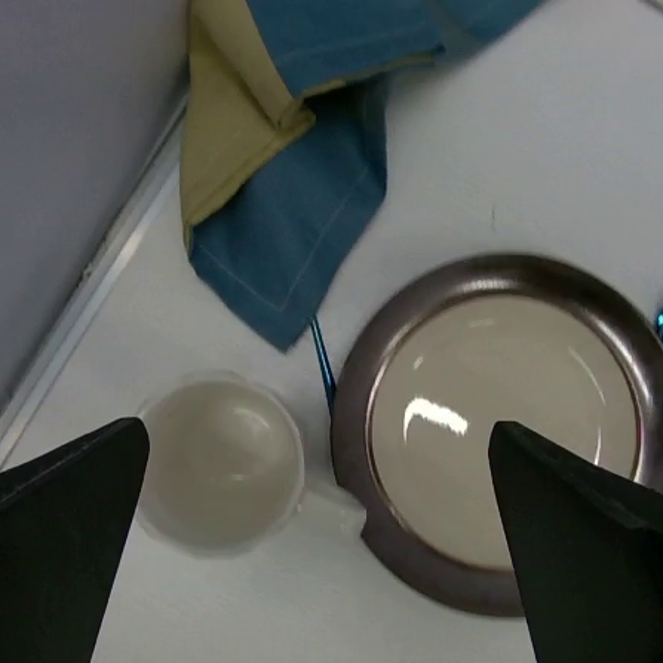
If you stood where the camera is, facing the same way, which way, right or left, would you turn your head to look straight at the cup?
(A) right
(B) left
(B) left
If the cup were pushed sideways toward the image's nearest edge, would it go right or left?
(A) left
(B) right
(A) left
